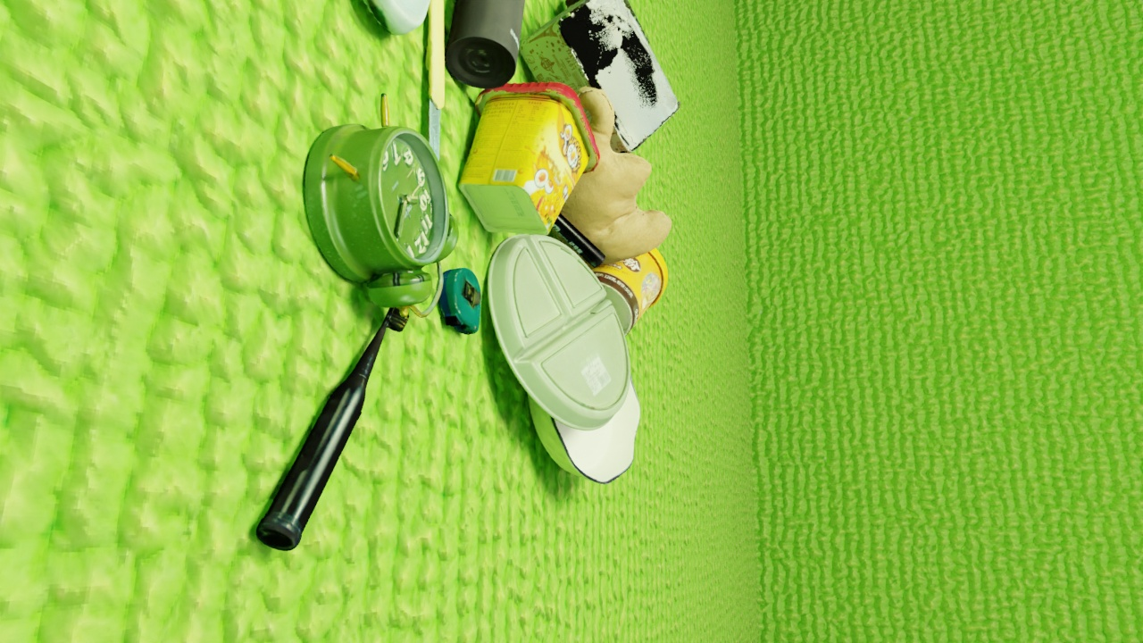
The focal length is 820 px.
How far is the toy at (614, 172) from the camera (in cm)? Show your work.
Opposite edges: (579, 90), (671, 230)
Real span ~ 19.4 cm
Span in pixels = sqrt((671 - 579)**2 + (230 - 90)**2) = 168 px
Depth = focal length * real span / span in pixels = 820 * 19.4 / 168 = 94.7 cm
